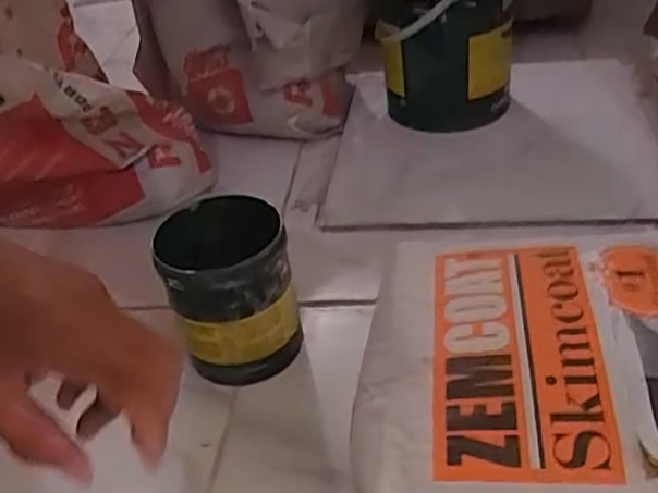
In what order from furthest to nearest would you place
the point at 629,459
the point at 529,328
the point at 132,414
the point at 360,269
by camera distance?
the point at 360,269
the point at 529,328
the point at 629,459
the point at 132,414

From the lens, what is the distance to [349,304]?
69.6 cm

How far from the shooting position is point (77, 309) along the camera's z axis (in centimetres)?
32.4

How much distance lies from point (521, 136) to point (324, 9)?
303mm

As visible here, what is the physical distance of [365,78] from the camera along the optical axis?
1.053 meters

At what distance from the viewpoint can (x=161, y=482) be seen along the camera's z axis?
1.896 feet

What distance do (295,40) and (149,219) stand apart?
0.279 m

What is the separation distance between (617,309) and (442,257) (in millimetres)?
129

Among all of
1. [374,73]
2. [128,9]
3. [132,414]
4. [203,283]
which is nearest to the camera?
[132,414]

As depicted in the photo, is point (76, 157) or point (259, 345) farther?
point (76, 157)

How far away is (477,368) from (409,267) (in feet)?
0.383

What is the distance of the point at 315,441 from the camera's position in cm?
57.4

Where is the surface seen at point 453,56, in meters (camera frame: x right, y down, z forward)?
(0.150, -0.228, 0.868)

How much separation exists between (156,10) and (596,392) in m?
0.722

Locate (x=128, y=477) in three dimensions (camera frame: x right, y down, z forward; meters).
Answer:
(-0.160, 0.184, 0.586)

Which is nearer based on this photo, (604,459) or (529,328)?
(604,459)

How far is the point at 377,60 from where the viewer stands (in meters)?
1.033

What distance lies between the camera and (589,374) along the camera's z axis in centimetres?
43.9

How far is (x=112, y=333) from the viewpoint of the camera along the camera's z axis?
0.327 meters

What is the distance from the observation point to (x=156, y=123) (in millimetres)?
868

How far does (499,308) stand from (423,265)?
3.03 inches

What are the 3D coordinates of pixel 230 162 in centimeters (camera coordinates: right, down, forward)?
(-13.9, -11.8, 102.9)

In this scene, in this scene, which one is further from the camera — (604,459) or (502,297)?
(502,297)
